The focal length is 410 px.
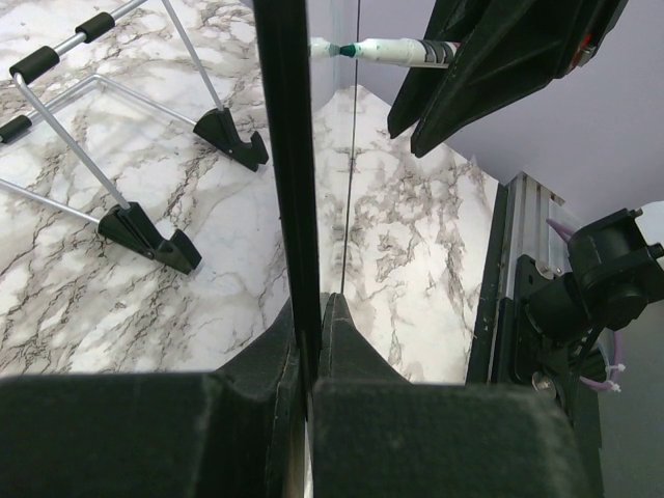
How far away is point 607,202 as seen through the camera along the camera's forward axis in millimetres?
653

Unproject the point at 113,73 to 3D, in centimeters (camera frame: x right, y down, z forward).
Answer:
(-22.3, -18.2, 40.5)

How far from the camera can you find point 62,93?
0.358 meters

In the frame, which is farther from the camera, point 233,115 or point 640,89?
point 640,89

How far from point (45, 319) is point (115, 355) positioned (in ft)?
0.160

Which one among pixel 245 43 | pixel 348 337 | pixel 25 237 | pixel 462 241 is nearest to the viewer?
pixel 348 337

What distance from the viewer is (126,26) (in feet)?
1.496

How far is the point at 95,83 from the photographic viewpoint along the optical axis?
1.269 ft

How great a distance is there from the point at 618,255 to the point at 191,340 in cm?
36.9

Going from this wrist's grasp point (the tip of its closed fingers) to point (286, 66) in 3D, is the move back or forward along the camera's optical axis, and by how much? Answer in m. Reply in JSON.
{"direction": "back", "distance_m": 0.093}

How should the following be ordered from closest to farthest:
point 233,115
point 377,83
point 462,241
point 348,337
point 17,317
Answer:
point 348,337, point 17,317, point 233,115, point 462,241, point 377,83

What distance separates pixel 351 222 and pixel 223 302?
0.172 metres

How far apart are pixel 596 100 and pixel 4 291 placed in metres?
0.696

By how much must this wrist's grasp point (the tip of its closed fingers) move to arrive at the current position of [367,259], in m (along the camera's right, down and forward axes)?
(0.040, -0.013, 0.262)

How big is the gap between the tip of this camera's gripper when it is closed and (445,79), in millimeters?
112

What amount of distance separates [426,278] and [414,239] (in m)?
0.053

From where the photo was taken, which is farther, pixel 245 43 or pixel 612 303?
pixel 245 43

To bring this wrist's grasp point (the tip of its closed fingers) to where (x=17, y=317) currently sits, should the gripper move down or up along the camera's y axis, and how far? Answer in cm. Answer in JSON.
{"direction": "down", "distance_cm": 2.1}

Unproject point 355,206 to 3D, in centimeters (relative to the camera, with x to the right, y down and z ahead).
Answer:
(2.3, -5.2, 45.0)

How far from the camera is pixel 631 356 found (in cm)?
51.1

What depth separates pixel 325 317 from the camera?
0.114m

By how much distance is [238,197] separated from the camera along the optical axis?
1.256ft

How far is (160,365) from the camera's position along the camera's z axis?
0.267m

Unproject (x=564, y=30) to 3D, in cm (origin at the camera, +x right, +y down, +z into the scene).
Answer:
(10.0, -9.7, 17.4)

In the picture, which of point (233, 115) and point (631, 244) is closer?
point (631, 244)

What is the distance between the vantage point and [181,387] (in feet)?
0.107

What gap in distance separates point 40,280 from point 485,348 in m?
0.385
